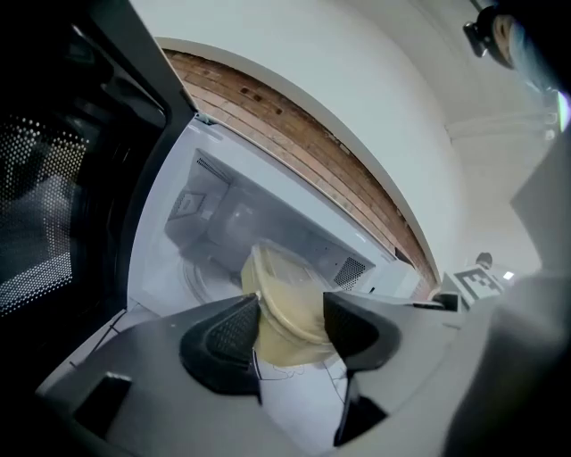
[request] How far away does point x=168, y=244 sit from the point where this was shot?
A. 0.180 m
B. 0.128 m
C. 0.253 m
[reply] A
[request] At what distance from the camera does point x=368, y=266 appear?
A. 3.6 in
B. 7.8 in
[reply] B
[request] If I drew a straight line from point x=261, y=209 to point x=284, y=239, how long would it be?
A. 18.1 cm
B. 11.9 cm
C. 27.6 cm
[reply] B
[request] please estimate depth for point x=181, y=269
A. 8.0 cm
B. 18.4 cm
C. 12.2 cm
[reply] B
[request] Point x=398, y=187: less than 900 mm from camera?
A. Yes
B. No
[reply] A
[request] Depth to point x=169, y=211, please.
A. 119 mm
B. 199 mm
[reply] A
